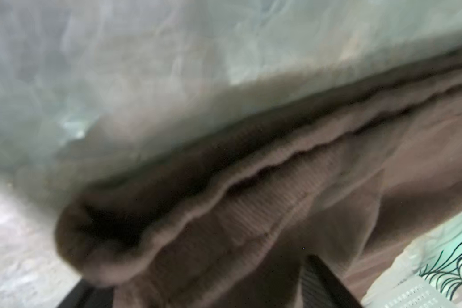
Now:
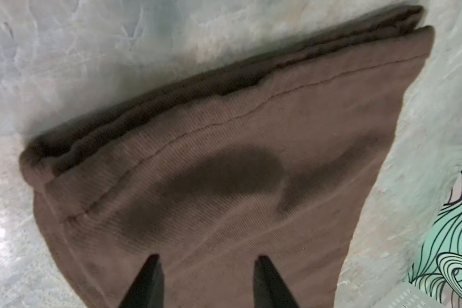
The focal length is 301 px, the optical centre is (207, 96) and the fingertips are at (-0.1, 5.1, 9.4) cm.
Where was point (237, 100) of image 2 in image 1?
[377, 140]
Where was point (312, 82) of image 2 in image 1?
out of view
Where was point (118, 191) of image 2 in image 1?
[213, 278]
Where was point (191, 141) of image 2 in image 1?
[310, 200]
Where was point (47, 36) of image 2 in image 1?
out of view
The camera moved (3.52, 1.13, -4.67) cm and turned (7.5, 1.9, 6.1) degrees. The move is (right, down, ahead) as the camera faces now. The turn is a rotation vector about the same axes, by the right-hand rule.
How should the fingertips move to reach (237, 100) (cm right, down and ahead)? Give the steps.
In image 1: (377, 140)
Lens distortion: small
With the camera's turn undone = (377, 140) rotated by (-7.5, -1.9, -6.1) degrees = (374, 162)
Disparity in x = 374 − 237 = 137 px
Pixels from centre = 374 − 207 = 167 px
Depth = (focal length × move right − pixels from centre × move ahead) / disparity = (301 × 3.52 − 167 × (-4.67)) / 137 = (1059.52 − (-779.89)) / 137 = 1839.41 / 137 = 13.4 cm
Right of the camera = (x − centre x) × depth / focal length = (237 − 207) × 13.4 / 301 = 1.3 cm
Down from the camera = (y − centre y) × depth / focal length = (100 − 96) × 13.4 / 301 = 0.2 cm
Offset = (right, down, depth) − fingertips = (1.3, 0.2, 13.4) − (-0.1, 5.1, 9.4) = (1.4, -4.9, 4.0) cm
Between the fingers? no
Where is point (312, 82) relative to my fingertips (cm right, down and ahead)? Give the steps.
In image 1: out of view, so can't triangulate
Depth by eye ≈ 15.0 cm
Right of the camera = (x − centre x) × depth / focal length = (312 − 207) × 15.0 / 301 = 5.2 cm
Down from the camera = (y − centre y) × depth / focal length = (82 − 96) × 15.0 / 301 = -0.7 cm
Offset = (right, down, depth) − fingertips = (5.2, -0.7, 15.0) − (-0.1, 5.1, 9.4) = (5.3, -5.8, 5.6) cm
Between the fingers? no
